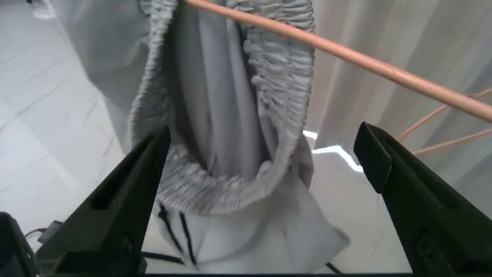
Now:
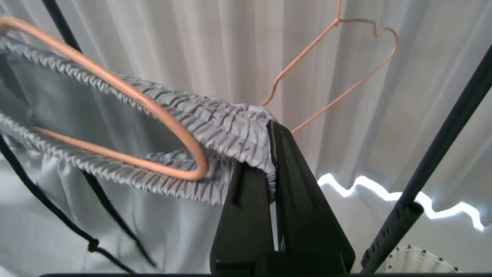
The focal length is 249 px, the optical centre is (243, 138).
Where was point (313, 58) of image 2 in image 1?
[452, 57]
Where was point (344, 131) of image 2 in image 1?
[450, 150]
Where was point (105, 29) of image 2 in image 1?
out of view
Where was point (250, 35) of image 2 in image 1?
[384, 14]
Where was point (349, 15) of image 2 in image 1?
out of view
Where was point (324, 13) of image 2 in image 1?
out of view
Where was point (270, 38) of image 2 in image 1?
[407, 22]
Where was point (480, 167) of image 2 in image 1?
out of view
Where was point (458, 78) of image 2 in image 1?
out of view
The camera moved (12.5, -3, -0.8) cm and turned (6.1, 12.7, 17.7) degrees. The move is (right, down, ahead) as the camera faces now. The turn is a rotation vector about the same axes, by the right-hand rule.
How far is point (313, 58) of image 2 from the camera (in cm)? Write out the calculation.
Match in image 1: (452, 57)
Lens distortion: too large to triangulate
Estimated depth ≈ 97.3 cm
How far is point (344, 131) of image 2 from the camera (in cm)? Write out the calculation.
Match in image 1: (450, 150)
Lens distortion: too large to triangulate
Estimated depth ≈ 114.1 cm
